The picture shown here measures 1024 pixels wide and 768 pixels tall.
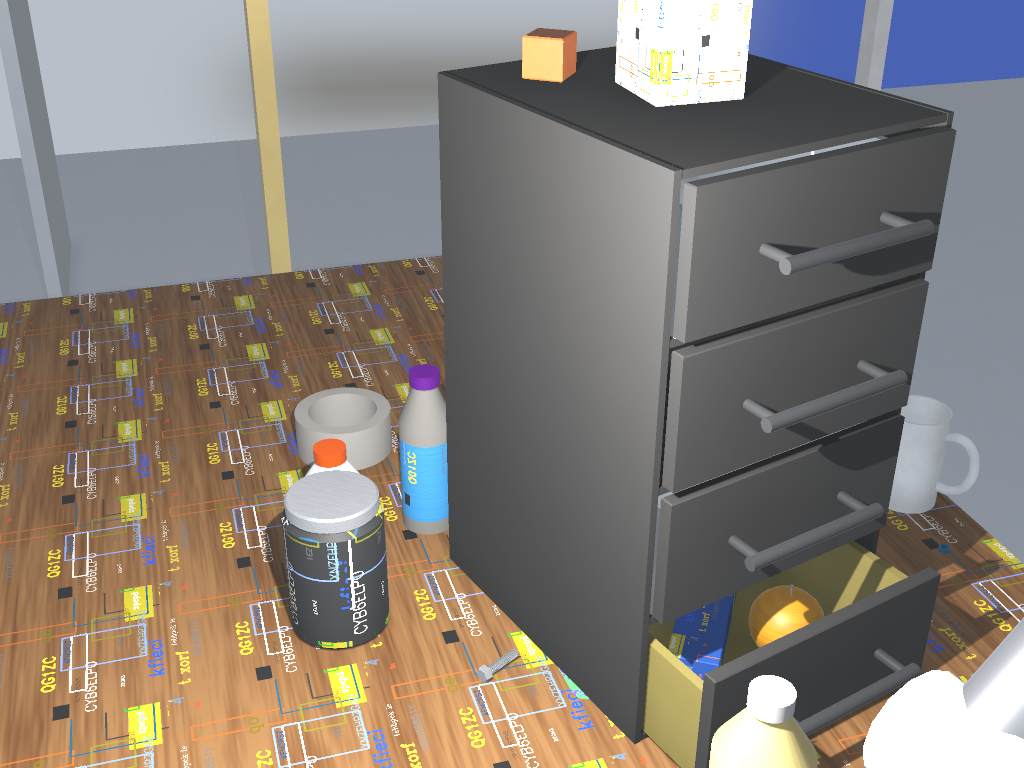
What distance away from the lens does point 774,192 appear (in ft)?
2.545

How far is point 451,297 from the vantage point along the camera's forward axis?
103.3cm

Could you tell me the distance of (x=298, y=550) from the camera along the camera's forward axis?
3.317 ft

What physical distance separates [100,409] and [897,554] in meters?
0.913

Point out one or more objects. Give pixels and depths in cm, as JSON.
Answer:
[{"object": "bottle", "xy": [424, 453], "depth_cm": 116.7}]

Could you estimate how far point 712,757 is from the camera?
78.8 centimetres

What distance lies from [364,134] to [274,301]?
155.76 inches

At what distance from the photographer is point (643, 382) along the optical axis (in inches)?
32.35

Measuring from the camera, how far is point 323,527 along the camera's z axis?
0.995 meters

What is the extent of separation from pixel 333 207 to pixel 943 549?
3739mm

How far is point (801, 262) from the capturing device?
764 millimetres

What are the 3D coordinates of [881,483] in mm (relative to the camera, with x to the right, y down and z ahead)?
(300, 81, 980)

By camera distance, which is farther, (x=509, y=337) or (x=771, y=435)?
(x=509, y=337)

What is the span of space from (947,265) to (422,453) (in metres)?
3.422

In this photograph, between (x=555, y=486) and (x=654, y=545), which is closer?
(x=654, y=545)

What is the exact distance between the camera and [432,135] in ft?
18.082

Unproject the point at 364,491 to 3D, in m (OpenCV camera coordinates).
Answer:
(-0.126, 0.092, 1.030)

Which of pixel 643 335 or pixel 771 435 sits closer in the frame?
pixel 643 335
